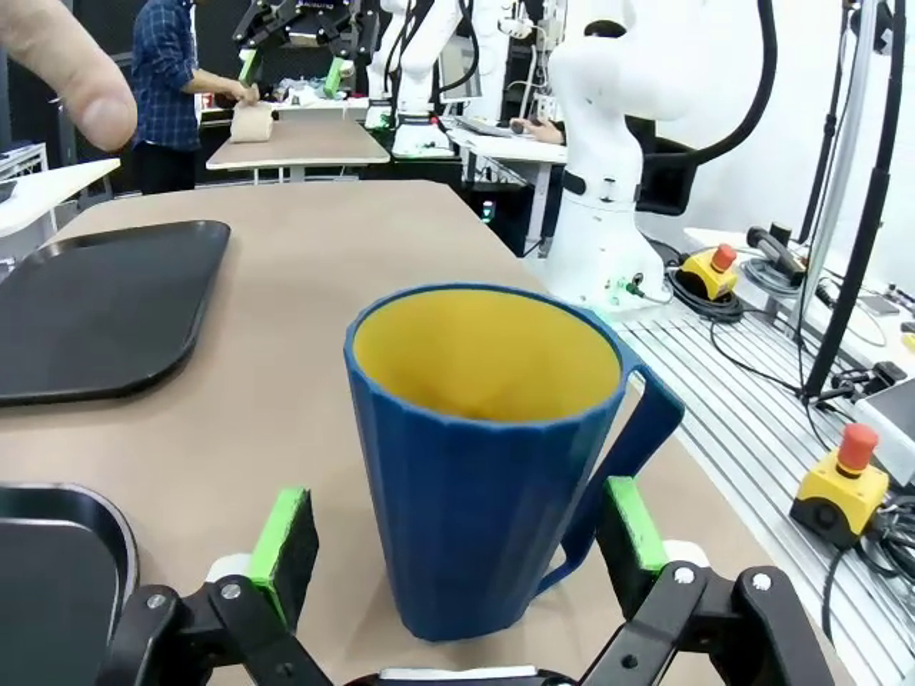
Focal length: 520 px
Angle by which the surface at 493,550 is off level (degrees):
84 degrees
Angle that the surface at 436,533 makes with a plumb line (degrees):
6 degrees
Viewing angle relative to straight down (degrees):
60 degrees
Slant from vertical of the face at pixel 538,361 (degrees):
6 degrees
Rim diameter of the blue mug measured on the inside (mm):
69mm
